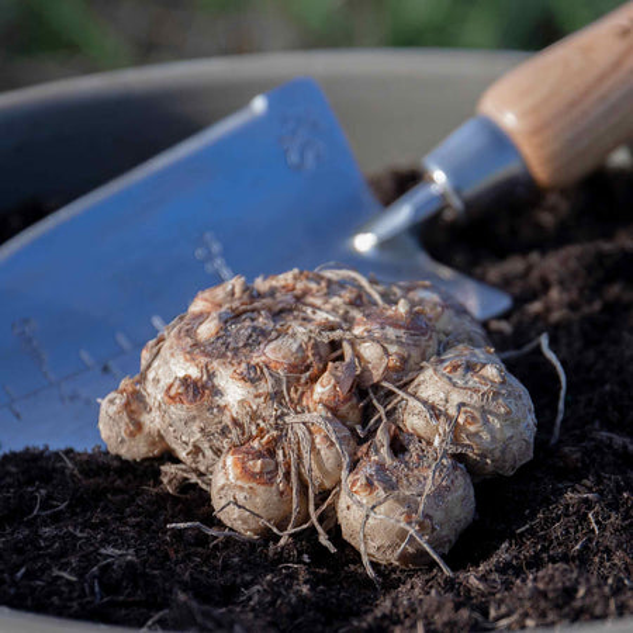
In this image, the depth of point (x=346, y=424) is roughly 28.6 cm.
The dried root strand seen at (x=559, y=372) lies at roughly 31.6 cm from the camera.
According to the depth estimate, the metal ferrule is 38.4 cm from the camera.
